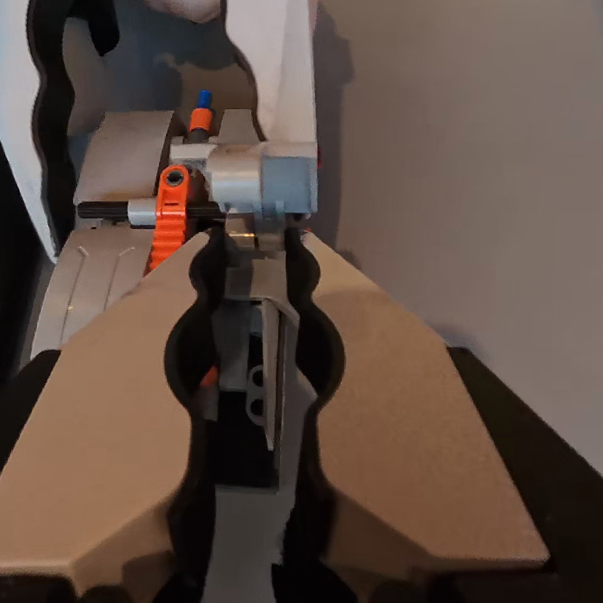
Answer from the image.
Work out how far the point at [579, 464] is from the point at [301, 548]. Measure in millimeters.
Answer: Around 118 mm, point to point.
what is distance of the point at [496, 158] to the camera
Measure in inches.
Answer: Depth: 8.8 in.
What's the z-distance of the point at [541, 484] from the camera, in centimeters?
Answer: Maybe 7.6 cm.
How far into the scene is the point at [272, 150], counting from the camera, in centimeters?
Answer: About 13.7 cm.
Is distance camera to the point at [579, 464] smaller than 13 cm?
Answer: yes
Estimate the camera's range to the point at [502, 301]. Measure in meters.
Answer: Somewhere near 0.204 m.
